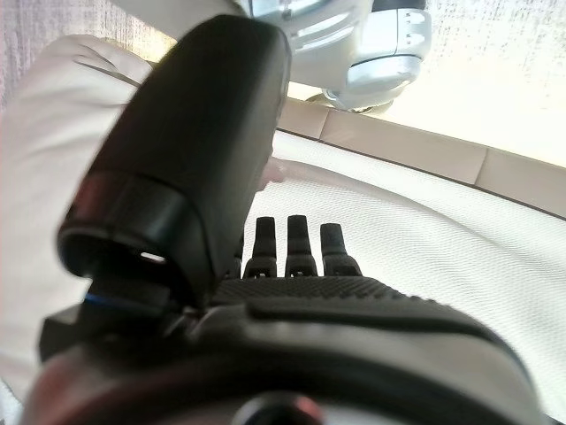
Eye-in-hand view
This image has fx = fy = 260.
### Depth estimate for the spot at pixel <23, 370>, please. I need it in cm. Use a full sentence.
The z-distance from the camera to the spot at pixel <23, 370> is 48.0 cm.

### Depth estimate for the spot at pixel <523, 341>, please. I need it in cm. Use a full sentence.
The z-distance from the camera to the spot at pixel <523, 341> is 26.6 cm.

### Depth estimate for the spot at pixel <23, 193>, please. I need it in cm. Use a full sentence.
The z-distance from the camera to the spot at pixel <23, 193> is 44.2 cm.

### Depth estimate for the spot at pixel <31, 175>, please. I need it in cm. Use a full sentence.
The z-distance from the camera to the spot at pixel <31, 175> is 43.9 cm.

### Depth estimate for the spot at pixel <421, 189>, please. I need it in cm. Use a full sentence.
The z-distance from the camera to the spot at pixel <421, 189> is 36.7 cm.

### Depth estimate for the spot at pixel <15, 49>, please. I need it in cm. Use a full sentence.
The z-distance from the camera to the spot at pixel <15, 49> is 119.2 cm.

